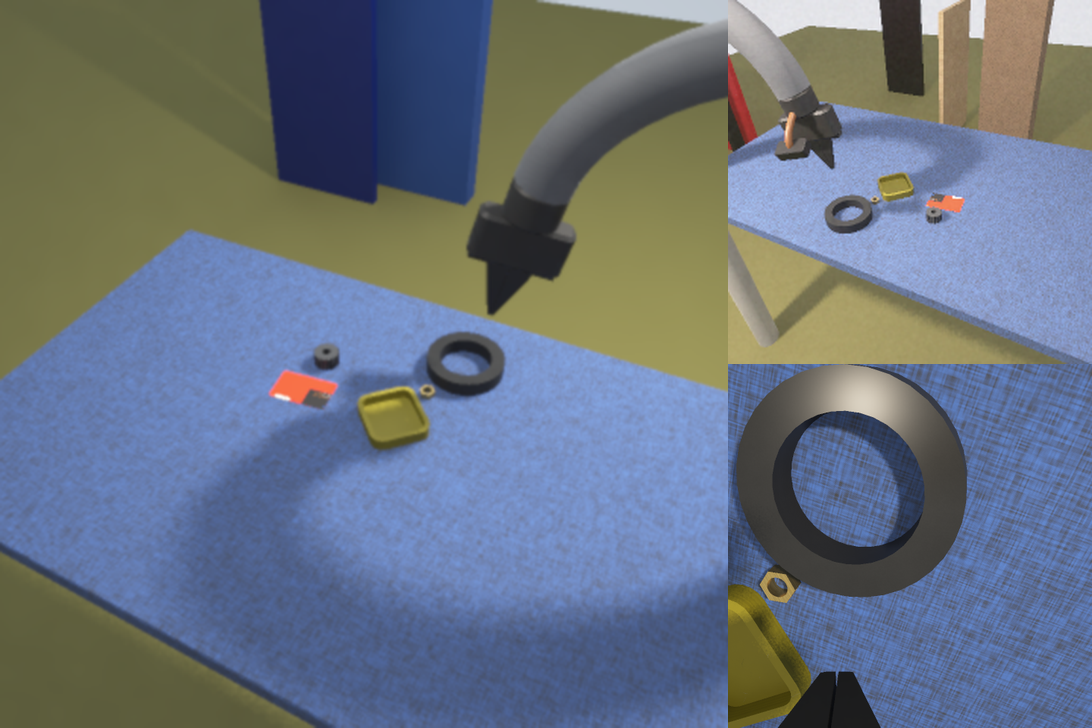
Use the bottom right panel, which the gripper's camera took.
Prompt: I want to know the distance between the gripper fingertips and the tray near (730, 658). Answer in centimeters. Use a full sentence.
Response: Measured from the fingertips, the tray near (730, 658) is 20.0 cm away.

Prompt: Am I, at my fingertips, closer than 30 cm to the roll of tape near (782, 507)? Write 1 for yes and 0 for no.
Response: 1

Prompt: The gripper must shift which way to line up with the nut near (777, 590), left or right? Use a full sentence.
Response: To reach the nut near (777, 590), the hand has to go left.

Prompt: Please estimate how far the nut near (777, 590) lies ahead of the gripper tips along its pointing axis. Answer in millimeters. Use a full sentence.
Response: Only counting the approach direction, the nut near (777, 590) is forward of the fingertip plane by 138 mm.

